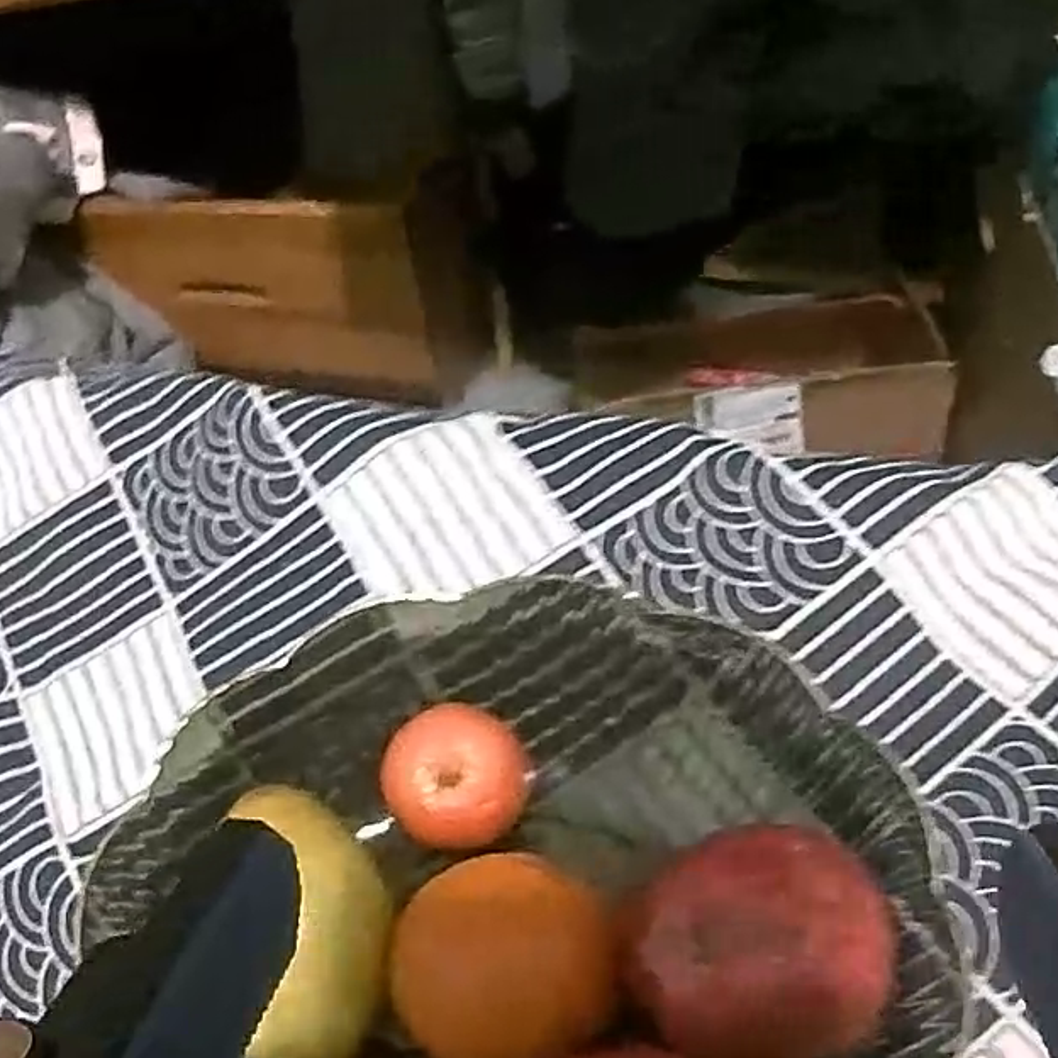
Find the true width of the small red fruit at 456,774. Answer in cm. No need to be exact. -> about 4 centimetres
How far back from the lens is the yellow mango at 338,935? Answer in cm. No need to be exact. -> about 26 centimetres
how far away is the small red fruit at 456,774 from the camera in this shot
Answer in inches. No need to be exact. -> about 12 inches
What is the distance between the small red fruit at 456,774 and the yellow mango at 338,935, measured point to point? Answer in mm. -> about 61 millimetres
